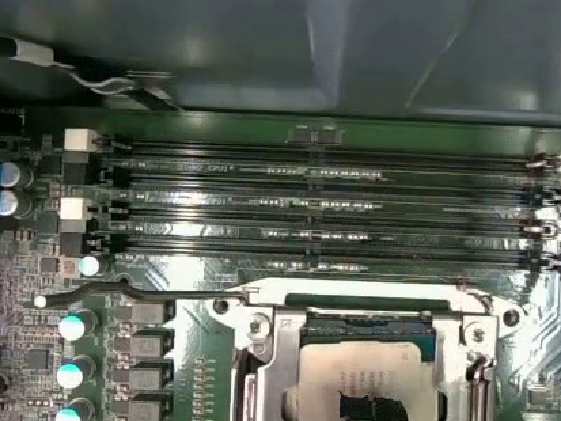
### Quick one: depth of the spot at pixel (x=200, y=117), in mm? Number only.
181

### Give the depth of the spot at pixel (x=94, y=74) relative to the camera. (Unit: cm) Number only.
15.9

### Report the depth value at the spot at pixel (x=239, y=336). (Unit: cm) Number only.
17.5

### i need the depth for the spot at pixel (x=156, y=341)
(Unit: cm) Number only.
17.4

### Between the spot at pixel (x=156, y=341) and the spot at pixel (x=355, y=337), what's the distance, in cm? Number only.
6.3

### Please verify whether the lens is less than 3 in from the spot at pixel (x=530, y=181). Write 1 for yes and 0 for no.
0

